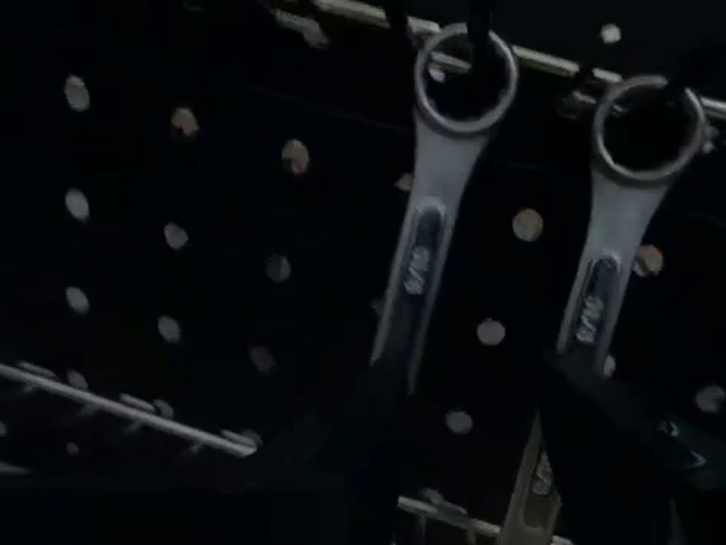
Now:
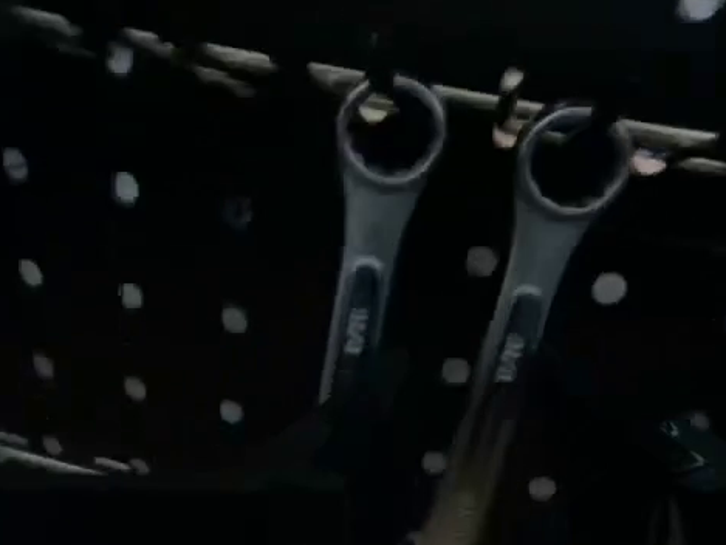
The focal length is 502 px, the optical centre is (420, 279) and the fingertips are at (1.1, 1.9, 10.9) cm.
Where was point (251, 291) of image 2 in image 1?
[297, 242]
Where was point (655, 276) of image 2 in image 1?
[692, 251]
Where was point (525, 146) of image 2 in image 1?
[600, 112]
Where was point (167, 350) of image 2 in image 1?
[206, 294]
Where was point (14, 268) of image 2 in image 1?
[60, 198]
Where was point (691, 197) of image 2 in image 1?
out of view
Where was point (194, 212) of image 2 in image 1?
[251, 156]
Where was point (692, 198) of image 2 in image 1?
out of view
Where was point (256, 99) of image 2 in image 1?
[329, 49]
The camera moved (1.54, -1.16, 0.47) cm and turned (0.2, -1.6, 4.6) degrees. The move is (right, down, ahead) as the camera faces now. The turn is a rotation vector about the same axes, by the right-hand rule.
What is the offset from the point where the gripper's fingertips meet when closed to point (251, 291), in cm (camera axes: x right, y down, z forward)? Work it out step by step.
In image 1: (297, 242)
Lens distortion: small
With the camera's turn undone = (297, 242) rotated by (-0.2, 1.6, -4.6) degrees = (309, 253)
Parallax in x = 309 - 251 = 58 px
Pixels from centre = 309 - 420 = -111 px
Depth = (focal length · move right - pixels from centre · move ahead) / parallax = (502 · 1.54 - (-111) · 0.47) / 58 = (773.08 - (-52.17)) / 58 = 825.25 / 58 = 14.2 cm
Right of the camera = (x - centre x) · depth / focal length = (251 - 420) · 14.2 / 502 = -4.8 cm
Down from the camera = (y - centre y) · depth / focal length = (291 - 279) · 14.2 / 502 = 0.3 cm
From the fingertips = (right, down, depth) - fingertips = (-4.8, 0.3, 14.2) - (1.1, 1.9, 10.9) = (-5.9, -1.6, 3.3) cm
Would the fingertips close on that exact spot? no
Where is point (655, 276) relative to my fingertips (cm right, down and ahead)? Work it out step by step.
In image 1: (692, 251)
Lens distortion: small
With the camera's turn undone = (692, 251) rotated by (-0.2, 1.6, -4.6) degrees = (707, 230)
Parallax in x = 707 - 655 = 52 px
Pixels from centre = 707 - 420 = 287 px
Depth = (focal length · move right - pixels from centre · move ahead) / parallax = (502 · 1.54 - 287 · 0.47) / 52 = (773.08 - 134.89) / 52 = 638.19 / 52 = 12.3 cm
Right of the camera = (x - centre x) · depth / focal length = (655 - 420) · 12.3 / 502 = 5.8 cm
Down from the camera = (y - centre y) · depth / focal length = (276 - 279) · 12.3 / 502 = -0.1 cm
From the fingertips = (right, down, depth) - fingertips = (5.8, -0.1, 12.3) - (1.1, 1.9, 10.9) = (4.7, -2.0, 1.4) cm
Would the fingertips close on that exact spot? no
